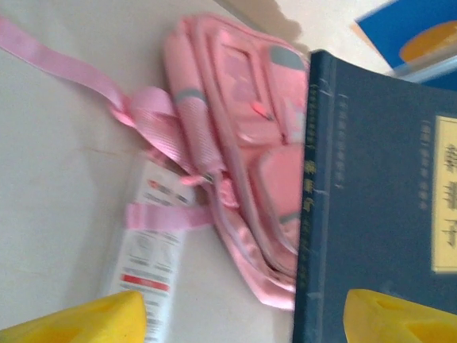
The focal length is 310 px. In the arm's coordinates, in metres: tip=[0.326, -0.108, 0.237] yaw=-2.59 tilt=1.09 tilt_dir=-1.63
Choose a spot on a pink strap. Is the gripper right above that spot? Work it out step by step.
Pink strap: pixel (142, 216)
Spot straight below the gripper: (30, 303)
Gap right in the picture: about 0.079 m
Gap up in the picture: about 0.081 m
Picture right, in the arm's axes = (cos(yaw), sin(yaw)) = (cos(-2.59), sin(-2.59)) = (-0.852, -0.524)
Picture up, in the arm's axes = (-sin(yaw), cos(yaw)) = (0.524, -0.852)
Move = gap right * picture right + gap up * picture up = 0.079 * (-0.852, -0.524) + 0.081 * (0.524, -0.852) = (-0.025, -0.110) m
Goal = tip + move = (0.326, -0.108) + (-0.025, -0.110) = (0.301, -0.218) m
Distance to move = sqrt((-0.025)^2 + (-0.110)^2) = 0.113 m
Lined up (within 0.02 m)? 0.113 >= 0.02, so no
